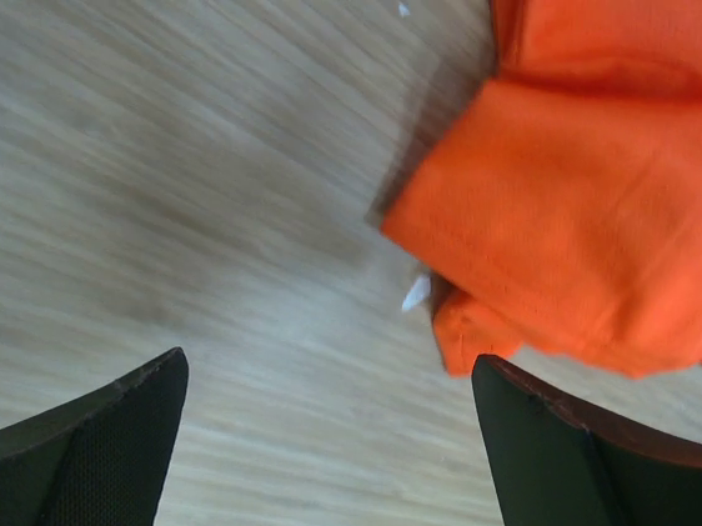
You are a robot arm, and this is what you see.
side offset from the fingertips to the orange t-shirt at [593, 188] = Right: 8.3 centimeters.
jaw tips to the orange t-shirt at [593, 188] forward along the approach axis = 4.5 centimeters.
